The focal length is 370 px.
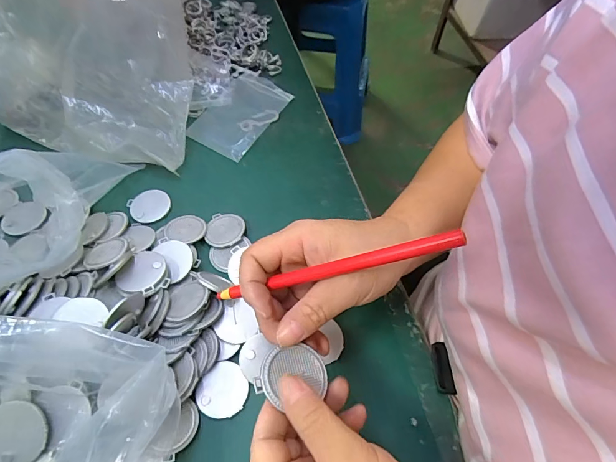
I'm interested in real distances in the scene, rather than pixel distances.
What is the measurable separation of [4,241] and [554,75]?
0.463 metres

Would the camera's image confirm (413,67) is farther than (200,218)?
Yes

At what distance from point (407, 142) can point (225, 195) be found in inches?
44.61

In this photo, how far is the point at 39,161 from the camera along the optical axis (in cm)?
29.6

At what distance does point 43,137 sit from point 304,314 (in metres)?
0.398

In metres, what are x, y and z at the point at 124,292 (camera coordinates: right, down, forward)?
(-0.149, 0.050, 0.293)

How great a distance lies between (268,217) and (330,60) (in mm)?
1339

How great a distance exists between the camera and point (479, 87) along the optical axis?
305 millimetres

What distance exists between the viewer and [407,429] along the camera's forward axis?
27.6 centimetres

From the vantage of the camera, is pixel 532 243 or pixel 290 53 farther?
pixel 290 53

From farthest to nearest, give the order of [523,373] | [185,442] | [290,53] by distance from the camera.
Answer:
[290,53]
[185,442]
[523,373]

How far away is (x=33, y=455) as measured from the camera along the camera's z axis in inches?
8.97

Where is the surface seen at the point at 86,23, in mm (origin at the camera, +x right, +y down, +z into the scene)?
(-234, -218, 379)

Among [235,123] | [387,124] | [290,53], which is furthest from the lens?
[387,124]

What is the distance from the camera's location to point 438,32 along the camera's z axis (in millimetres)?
1556

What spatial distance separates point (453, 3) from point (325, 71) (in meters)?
0.523

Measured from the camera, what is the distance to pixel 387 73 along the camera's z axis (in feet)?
5.159

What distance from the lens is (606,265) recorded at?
15.6 centimetres

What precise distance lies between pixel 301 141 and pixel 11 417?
0.354 meters

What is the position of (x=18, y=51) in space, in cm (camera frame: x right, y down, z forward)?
(-30.7, -18.9, 37.8)

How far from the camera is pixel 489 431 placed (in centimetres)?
20.6

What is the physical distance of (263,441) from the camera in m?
0.193
